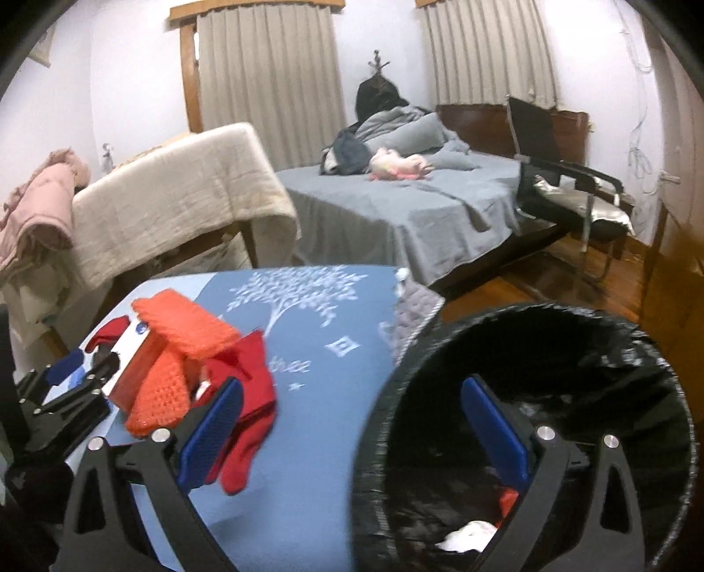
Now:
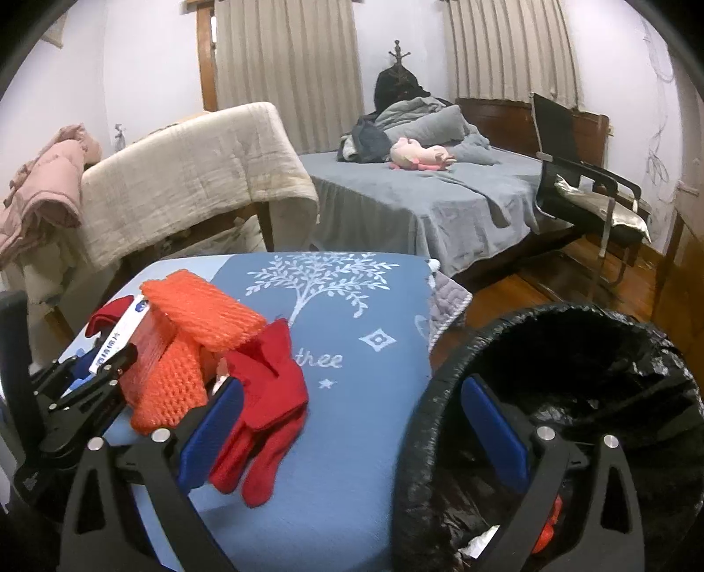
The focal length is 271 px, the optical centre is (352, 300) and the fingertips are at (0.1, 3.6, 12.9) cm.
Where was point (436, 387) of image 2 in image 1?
[390, 386]
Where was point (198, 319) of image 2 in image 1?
[182, 332]
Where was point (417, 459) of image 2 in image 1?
[369, 450]
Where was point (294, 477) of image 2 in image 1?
[266, 467]
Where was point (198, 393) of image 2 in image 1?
[181, 396]
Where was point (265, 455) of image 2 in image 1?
[239, 448]
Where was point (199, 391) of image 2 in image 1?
[182, 394]
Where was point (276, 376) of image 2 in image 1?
[249, 380]
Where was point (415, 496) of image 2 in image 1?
[365, 482]
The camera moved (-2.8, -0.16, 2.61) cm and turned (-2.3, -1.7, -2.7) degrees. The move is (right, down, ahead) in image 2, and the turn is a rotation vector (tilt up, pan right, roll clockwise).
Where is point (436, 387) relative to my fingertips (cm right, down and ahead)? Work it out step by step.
Match in image 1: (390, 386)
Lens distortion: too large to triangulate
Depth by eye ≈ 19.0 cm
Right of the camera ≈ 6.4 cm
Down from the camera ≈ 6.6 cm
From the fingertips = (right, down, depth) − fingertips = (6.4, 6.6, 19.0) − (0.1, 3.6, 12.9) = (6.3, 3.0, 6.1) cm
Between the fingers? no
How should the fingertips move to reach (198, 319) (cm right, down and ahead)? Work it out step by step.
Match in image 1: (182, 332)
Lens distortion: too large to triangulate
Depth by eye ≈ 19.2 cm
Right of the camera ≈ -12.3 cm
Down from the camera ≈ 1.5 cm
From the fingertips = (right, down, depth) − fingertips = (-12.3, 1.5, 19.2) − (0.1, 3.6, 12.9) = (-12.4, -2.1, 6.3) cm
Between the fingers? no
